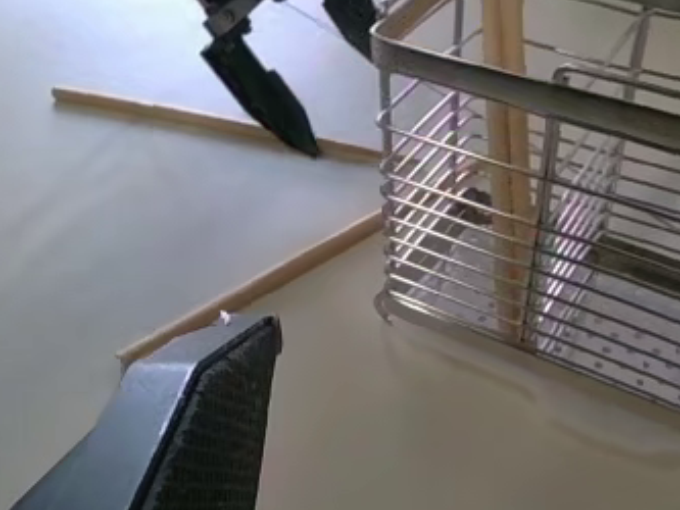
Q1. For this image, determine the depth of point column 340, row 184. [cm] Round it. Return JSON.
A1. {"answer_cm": 43}

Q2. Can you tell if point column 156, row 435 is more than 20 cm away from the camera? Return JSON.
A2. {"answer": false}

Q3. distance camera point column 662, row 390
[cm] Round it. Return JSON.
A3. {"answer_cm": 31}

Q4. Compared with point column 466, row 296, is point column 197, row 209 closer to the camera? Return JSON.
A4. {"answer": false}

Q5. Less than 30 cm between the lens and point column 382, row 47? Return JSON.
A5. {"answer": true}

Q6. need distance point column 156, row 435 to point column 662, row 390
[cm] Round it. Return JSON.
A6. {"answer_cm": 28}

